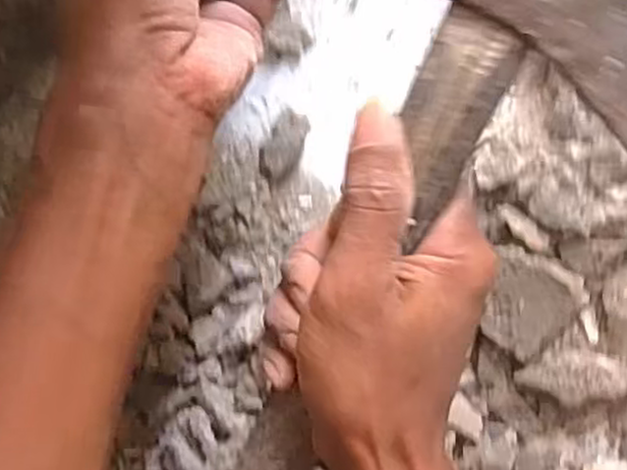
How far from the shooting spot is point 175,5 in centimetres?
27.3

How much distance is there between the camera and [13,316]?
26.3cm

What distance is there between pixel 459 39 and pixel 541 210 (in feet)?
0.51

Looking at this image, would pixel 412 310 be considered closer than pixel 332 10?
Yes

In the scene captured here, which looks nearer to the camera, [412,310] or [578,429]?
[412,310]

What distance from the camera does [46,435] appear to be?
0.26m

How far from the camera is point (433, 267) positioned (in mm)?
256

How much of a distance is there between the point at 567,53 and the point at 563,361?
19.9 centimetres

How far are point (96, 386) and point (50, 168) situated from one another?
76mm

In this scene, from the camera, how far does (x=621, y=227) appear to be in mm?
376

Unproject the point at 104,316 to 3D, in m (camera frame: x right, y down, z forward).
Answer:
(-0.071, 0.029, 0.272)

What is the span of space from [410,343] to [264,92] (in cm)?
21.5

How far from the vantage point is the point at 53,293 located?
0.870ft

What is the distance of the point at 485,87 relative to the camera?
24.7 centimetres

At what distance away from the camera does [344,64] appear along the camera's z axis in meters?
0.41

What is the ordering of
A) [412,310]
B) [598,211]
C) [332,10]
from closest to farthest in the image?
[412,310]
[598,211]
[332,10]

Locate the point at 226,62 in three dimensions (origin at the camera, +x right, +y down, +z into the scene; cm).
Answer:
(-3.0, -6.3, 28.7)

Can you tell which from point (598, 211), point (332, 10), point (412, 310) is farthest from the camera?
point (332, 10)

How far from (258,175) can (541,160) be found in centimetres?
15.4

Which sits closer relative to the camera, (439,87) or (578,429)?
(439,87)

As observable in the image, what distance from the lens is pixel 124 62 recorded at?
267 millimetres

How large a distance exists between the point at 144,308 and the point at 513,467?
0.755 ft

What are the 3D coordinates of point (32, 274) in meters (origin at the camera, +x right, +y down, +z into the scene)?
(-0.091, 0.014, 0.263)
